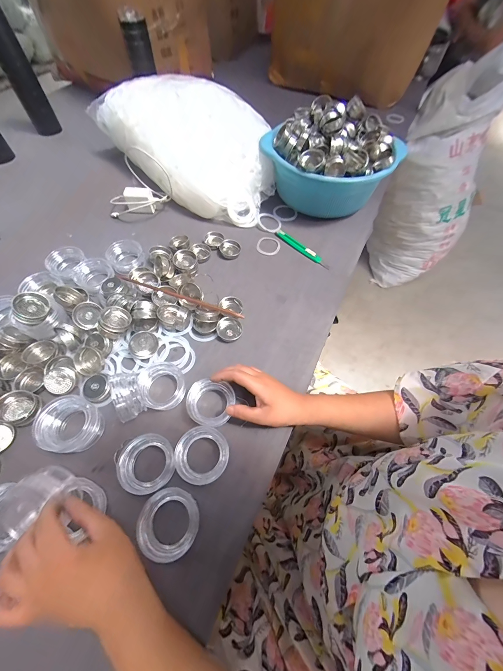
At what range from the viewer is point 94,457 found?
36.2 centimetres

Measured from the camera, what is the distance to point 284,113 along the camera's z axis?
1076mm

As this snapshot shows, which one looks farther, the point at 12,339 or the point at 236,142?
the point at 236,142

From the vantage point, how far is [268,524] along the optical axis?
1.540 ft

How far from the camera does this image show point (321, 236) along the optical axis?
23.71 inches

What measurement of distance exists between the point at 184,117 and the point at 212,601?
840mm

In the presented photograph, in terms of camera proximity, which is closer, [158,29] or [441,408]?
[441,408]

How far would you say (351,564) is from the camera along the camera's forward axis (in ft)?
1.00

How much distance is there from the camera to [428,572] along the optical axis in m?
0.21

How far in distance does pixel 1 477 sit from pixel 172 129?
0.70 metres

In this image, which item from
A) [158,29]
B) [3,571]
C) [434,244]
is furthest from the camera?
[434,244]

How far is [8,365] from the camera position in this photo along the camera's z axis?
0.42 m

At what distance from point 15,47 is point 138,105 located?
1.270ft

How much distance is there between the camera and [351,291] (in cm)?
135.8

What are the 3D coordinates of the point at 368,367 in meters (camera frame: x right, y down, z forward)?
(0.527, 0.146, 1.192)

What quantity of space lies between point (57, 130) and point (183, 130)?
20.35 inches

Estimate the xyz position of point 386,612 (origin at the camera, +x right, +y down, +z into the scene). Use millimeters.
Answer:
(109, 224, 213)

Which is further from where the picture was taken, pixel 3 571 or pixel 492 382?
pixel 492 382

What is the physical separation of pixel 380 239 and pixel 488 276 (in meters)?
0.72

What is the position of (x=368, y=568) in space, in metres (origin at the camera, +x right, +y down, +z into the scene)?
(0.114, 0.226, 0.257)

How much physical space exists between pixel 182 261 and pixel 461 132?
46.31 inches

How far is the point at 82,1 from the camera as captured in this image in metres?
0.68

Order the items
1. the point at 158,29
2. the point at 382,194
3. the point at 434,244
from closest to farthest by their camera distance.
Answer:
the point at 158,29 < the point at 382,194 < the point at 434,244
